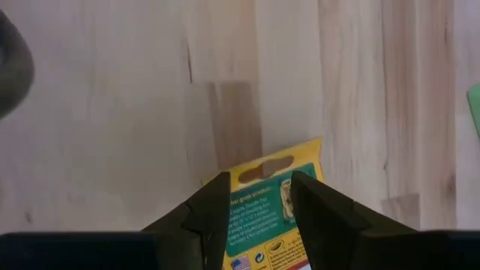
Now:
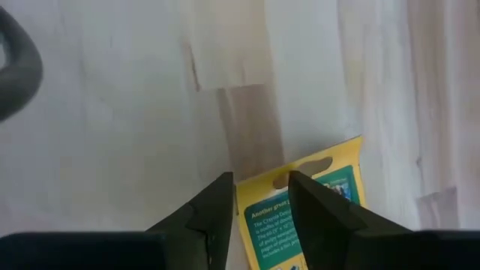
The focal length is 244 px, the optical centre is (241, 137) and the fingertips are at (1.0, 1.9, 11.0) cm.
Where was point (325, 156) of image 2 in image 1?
[286, 154]
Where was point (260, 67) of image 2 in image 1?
[248, 66]
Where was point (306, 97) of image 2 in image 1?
[286, 97]
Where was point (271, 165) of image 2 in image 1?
[248, 158]
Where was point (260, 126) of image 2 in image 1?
[243, 120]
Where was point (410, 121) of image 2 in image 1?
[379, 129]
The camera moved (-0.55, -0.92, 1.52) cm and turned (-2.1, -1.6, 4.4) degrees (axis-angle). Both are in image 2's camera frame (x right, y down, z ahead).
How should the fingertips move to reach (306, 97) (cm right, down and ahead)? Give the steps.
In image 1: (286, 97)
Lens distortion: small
With the camera's turn undone = (286, 97) rotated by (2.1, 1.6, -4.4) degrees = (290, 84)
Disparity in x = 290 - 306 = -16 px
Pixels from centre = 290 - 241 = 49 px
Depth = (focal length * move right - pixels from centre * move ahead) / disparity = (244 * (-0.55) - 49 * 1.52) / (-16) = (-134.2 - 74.48) / (-16) = -208.68 / (-16) = 13.0 cm
Right of the camera = (x - centre x) * depth / focal length = (306 - 241) * 13.0 / 244 = 3.5 cm
Down from the camera = (y - centre y) * depth / focal length = (97 - 137) * 13.0 / 244 = -2.1 cm
Offset = (right, down, depth) - fingertips = (3.5, -2.1, 13.0) - (1.0, 1.9, 11.0) = (2.5, -4.0, 2.0) cm
Between the fingers? no
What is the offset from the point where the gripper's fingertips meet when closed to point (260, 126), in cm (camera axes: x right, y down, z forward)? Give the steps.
In image 1: (243, 120)
Lens distortion: small
With the camera's turn undone = (243, 120) rotated by (2.1, 1.6, -4.4) degrees = (248, 111)
Disparity in y = 111 - 126 = -15 px
Pixels from centre = 111 - 137 = -26 px
Depth = (focal length * move down - pixels from centre * move ahead) / disparity = (244 * (-0.92) - (-26) * 1.52) / (-15) = (-224.48 - (-39.52)) / (-15) = -184.96 / (-15) = 12.3 cm
Right of the camera = (x - centre x) * depth / focal length = (260 - 241) * 12.3 / 244 = 1.0 cm
Down from the camera = (y - centre y) * depth / focal length = (126 - 137) * 12.3 / 244 = -0.6 cm
Offset = (right, down, depth) - fingertips = (1.0, -0.6, 12.3) - (1.0, 1.9, 11.0) = (0.0, -2.5, 1.3) cm
Between the fingers? no
